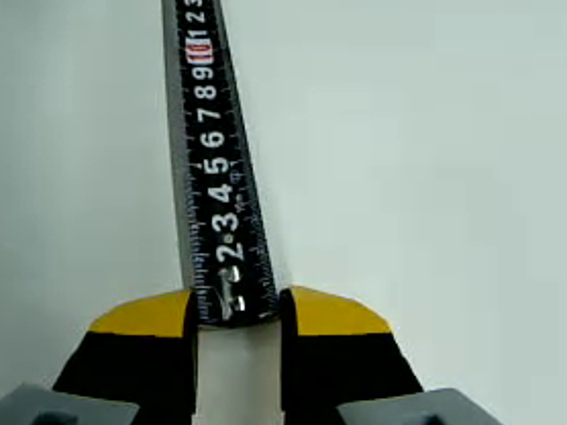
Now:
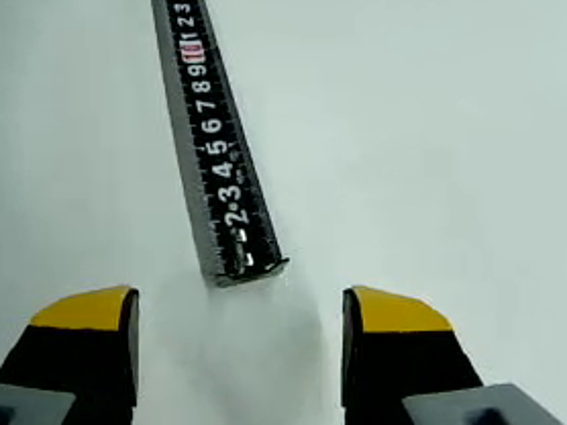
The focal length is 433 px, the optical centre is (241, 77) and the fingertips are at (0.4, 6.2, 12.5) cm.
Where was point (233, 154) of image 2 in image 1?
[234, 175]
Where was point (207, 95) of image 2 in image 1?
[210, 102]
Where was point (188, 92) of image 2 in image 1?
[189, 98]
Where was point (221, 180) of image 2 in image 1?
[217, 206]
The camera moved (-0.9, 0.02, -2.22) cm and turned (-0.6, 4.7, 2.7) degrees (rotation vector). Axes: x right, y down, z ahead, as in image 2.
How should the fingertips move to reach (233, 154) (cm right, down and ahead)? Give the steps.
In image 1: (234, 175)
Lens distortion: small
Corrected for the turn = (234, 175) rotated by (0.6, -4.7, -2.7) degrees = (203, 172)
Parallax in x = 203 - 233 = -30 px
Pixels from centre = 203 - 241 = -38 px
Depth = (focal length * move right - pixels from centre * move ahead) / parallax = (433 * (-0.9) - (-38) * (-2.22)) / (-30) = (-389.7 - 84.36) / (-30) = -474.06 / (-30) = 15.8 cm
Right of the camera = (x - centre x) * depth / focal length = (233 - 241) * 15.8 / 433 = -0.3 cm
Down from the camera = (y - centre y) * depth / focal length = (154 - 77) * 15.8 / 433 = 2.8 cm
From the fingertips = (right, down, depth) - fingertips = (-0.3, 2.8, 15.8) - (0.4, 6.2, 12.5) = (-0.7, -3.4, 3.3) cm
Between the fingers? no
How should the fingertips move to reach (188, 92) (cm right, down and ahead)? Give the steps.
In image 1: (189, 98)
Lens distortion: small
Corrected for the turn = (189, 98) rotated by (0.6, -4.7, -2.7) degrees = (154, 97)
Parallax in x = 154 - 188 = -34 px
Pixels from centre = 154 - 241 = -87 px
Depth = (focal length * move right - pixels from centre * move ahead) / parallax = (433 * (-0.9) - (-87) * (-2.22)) / (-34) = (-389.7 - 193.14) / (-34) = -582.84 / (-34) = 17.1 cm
Right of the camera = (x - centre x) * depth / focal length = (188 - 241) * 17.1 / 433 = -2.1 cm
Down from the camera = (y - centre y) * depth / focal length = (92 - 77) * 17.1 / 433 = 0.6 cm
From the fingertips = (right, down, depth) - fingertips = (-2.1, 0.6, 17.1) - (0.4, 6.2, 12.5) = (-2.5, -5.6, 4.6) cm
Between the fingers? no
